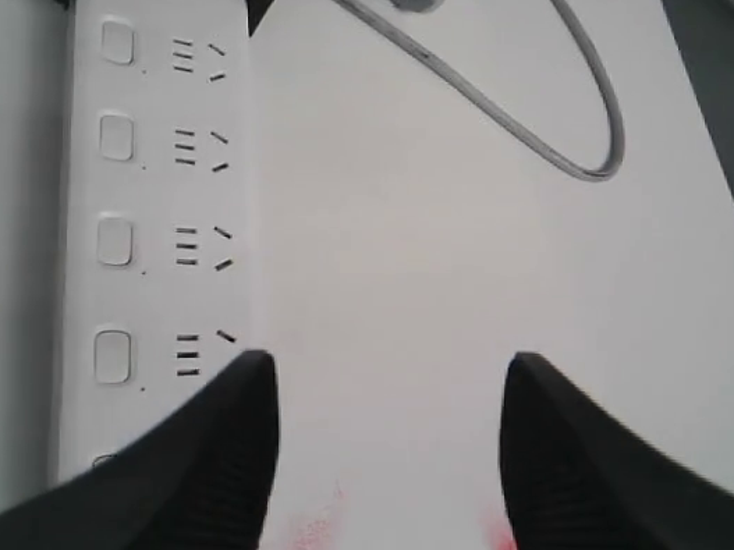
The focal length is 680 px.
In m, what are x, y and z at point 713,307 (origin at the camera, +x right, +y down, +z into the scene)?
(0.238, 0.022, 0.471)

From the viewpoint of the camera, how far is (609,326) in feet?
1.36

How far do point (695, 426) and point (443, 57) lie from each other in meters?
0.28

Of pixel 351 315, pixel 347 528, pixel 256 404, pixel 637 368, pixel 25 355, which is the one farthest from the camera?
pixel 637 368

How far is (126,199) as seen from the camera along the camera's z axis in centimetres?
25.8

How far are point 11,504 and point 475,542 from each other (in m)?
0.20

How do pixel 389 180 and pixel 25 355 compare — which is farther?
pixel 389 180

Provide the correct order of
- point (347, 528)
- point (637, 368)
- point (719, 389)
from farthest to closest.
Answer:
point (719, 389) > point (637, 368) > point (347, 528)

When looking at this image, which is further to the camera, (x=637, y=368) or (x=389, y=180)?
(x=637, y=368)

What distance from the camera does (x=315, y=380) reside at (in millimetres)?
308

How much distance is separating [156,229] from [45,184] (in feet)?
0.17

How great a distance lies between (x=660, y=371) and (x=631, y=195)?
0.12m

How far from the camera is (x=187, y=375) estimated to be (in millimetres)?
253

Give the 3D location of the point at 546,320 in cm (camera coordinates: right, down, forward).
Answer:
(10.2, 2.6, 39.0)

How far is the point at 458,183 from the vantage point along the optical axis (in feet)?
1.26

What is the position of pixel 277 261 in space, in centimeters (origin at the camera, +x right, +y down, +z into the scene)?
(-4.1, -0.6, 31.4)

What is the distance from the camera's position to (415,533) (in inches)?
12.42

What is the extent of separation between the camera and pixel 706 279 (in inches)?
18.70

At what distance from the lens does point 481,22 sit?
429mm

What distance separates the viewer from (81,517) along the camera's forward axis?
0.07 metres

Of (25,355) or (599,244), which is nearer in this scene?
(25,355)

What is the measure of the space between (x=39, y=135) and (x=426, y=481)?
8.83 inches

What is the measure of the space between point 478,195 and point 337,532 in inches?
7.65
